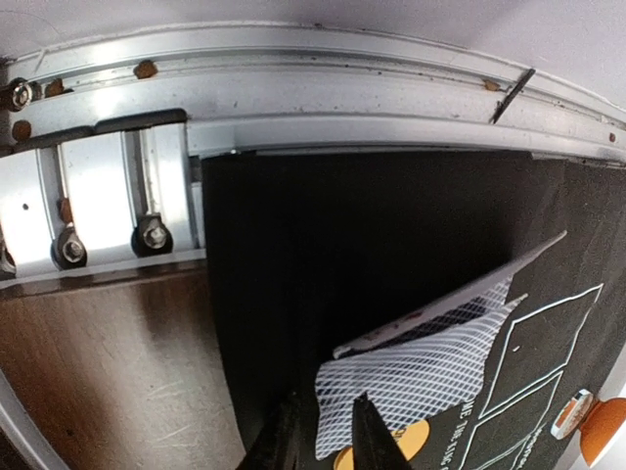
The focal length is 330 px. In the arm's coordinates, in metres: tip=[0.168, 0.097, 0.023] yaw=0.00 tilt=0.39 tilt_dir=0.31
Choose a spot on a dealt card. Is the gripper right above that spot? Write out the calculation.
Dealt card: pixel (421, 367)
Going straight down, the gripper lands at: (319, 401)
Error right in the picture ≈ 0.035 m
Error up in the picture ≈ 0.006 m
Picture right, in the arm's axes = (cos(yaw), sin(yaw)) = (cos(0.00), sin(0.00)) = (1.000, 0.000)
Picture up, in the arm's axes = (-sin(yaw), cos(yaw)) = (0.000, 1.000)
Move = error right * picture right + error up * picture up = 0.035 * (1.000, 0.000) + 0.006 * (0.000, 1.000) = (0.035, 0.006) m
New position = tip + move = (0.168, 0.097) + (0.035, 0.006) = (0.203, 0.103) m
Length of the move = sqrt(0.035^2 + 0.006^2) = 0.036 m
Lined up (within 0.02 m)? 0.036 >= 0.02, so no
